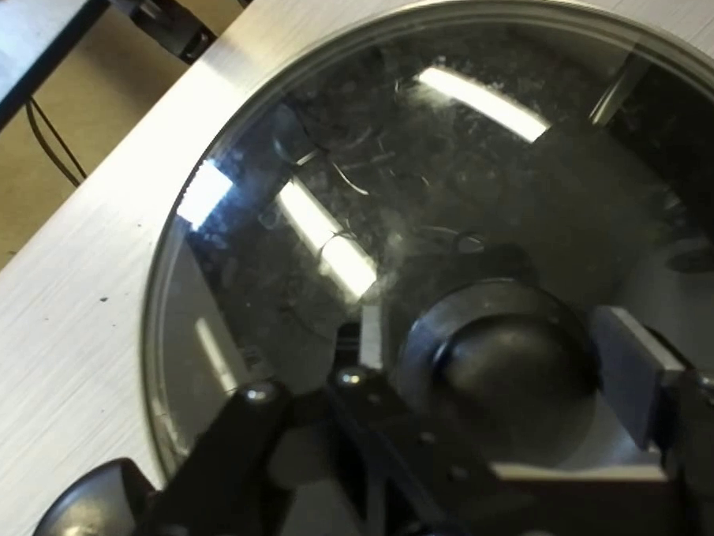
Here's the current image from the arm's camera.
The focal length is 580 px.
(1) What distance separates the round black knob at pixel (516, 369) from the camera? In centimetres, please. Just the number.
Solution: 15.2
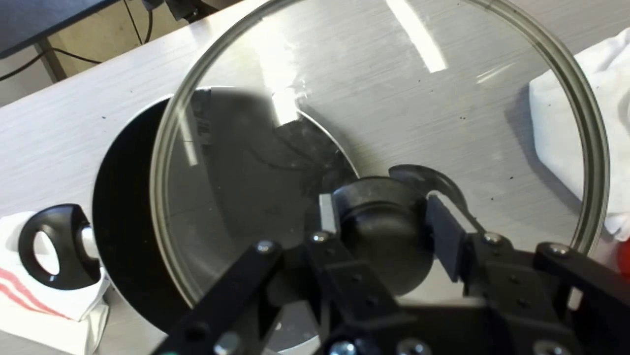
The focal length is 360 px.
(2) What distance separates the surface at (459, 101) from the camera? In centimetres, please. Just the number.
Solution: 36.4
